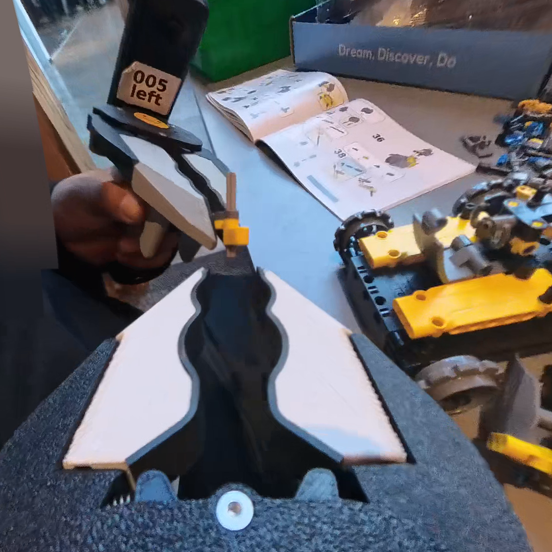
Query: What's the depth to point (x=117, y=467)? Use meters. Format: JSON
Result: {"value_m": 0.055}
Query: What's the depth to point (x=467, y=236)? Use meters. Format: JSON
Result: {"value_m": 0.197}
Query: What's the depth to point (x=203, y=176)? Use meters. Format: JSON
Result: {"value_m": 0.195}
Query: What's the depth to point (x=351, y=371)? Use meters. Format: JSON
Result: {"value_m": 0.085}
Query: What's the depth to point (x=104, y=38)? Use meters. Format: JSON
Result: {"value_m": 4.116}
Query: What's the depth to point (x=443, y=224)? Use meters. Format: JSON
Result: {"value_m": 0.155}
